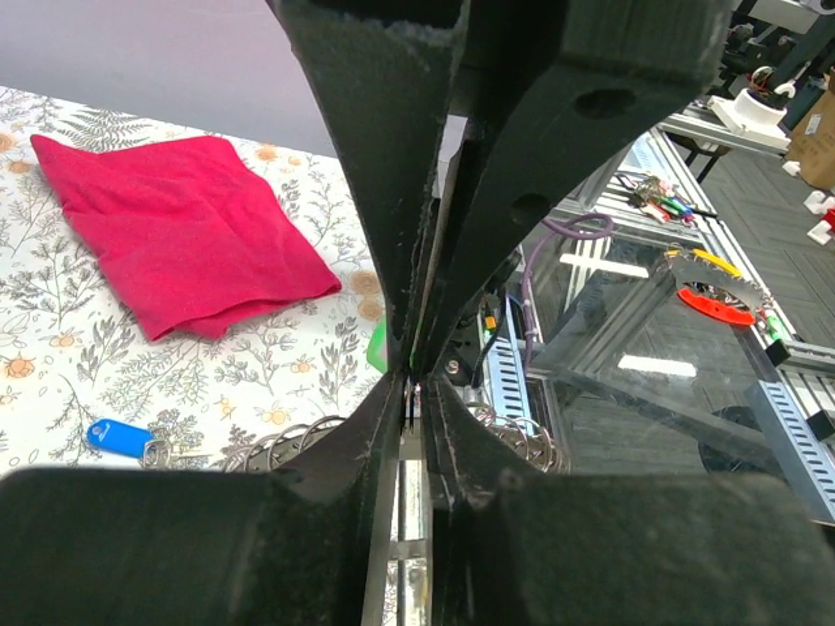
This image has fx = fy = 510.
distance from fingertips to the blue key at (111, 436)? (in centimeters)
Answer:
34.0 centimeters
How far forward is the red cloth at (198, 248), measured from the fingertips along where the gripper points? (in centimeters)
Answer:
30.0 centimeters
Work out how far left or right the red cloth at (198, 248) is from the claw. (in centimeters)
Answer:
21.8 centimeters to the left
